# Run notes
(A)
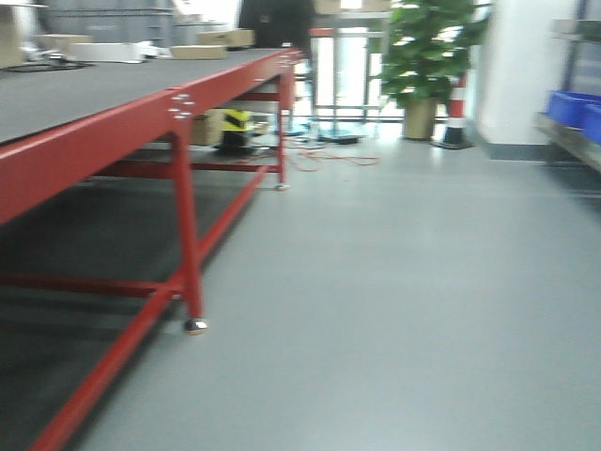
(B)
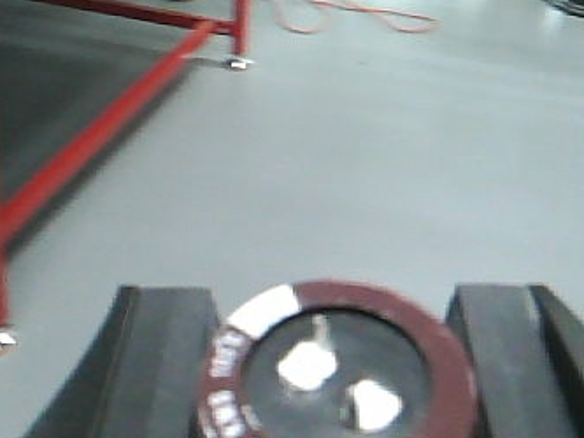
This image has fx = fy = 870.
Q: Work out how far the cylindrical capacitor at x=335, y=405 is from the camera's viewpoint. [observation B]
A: 0.10 m
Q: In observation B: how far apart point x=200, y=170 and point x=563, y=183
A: 0.92 m
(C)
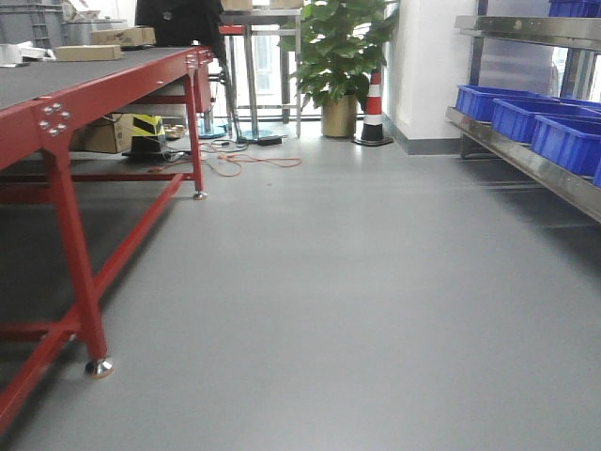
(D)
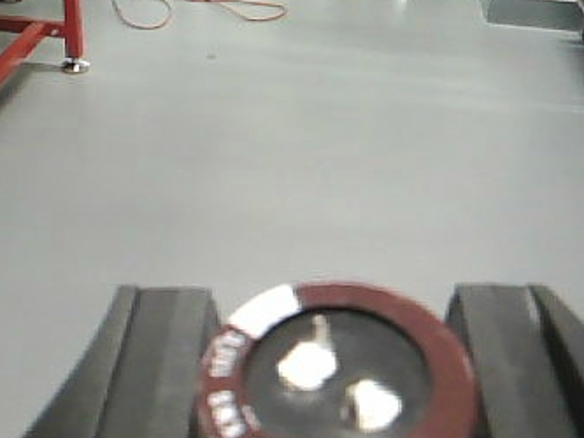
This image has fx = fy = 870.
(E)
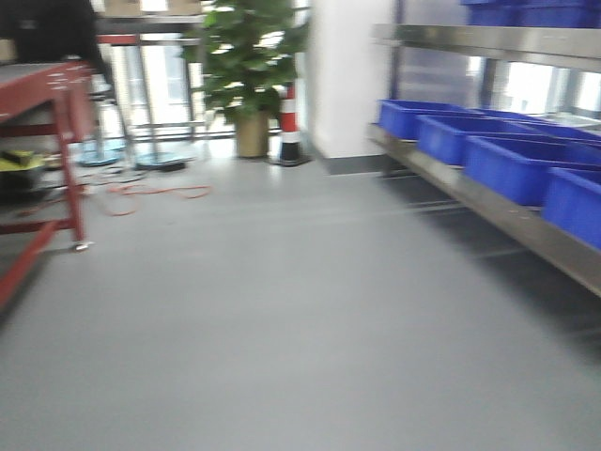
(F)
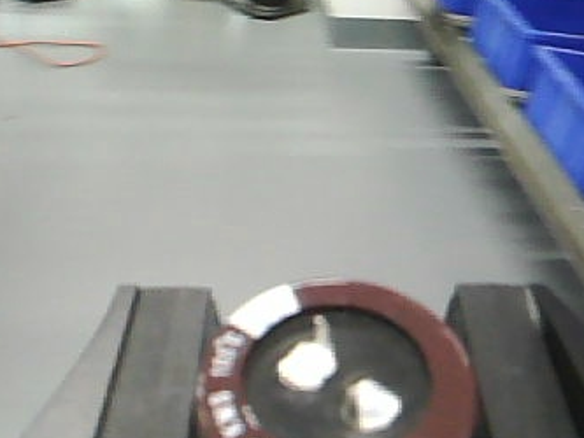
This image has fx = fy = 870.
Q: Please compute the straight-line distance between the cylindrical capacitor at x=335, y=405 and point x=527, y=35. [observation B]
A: 3.11 m
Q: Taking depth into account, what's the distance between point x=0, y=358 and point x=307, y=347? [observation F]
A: 1.59 m
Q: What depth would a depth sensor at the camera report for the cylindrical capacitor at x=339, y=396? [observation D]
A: 0.10 m
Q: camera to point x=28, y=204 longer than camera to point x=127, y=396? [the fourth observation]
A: yes
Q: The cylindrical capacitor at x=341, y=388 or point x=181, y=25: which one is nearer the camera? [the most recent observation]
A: the cylindrical capacitor at x=341, y=388
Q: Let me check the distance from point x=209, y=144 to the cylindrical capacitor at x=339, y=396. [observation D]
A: 2.15 m
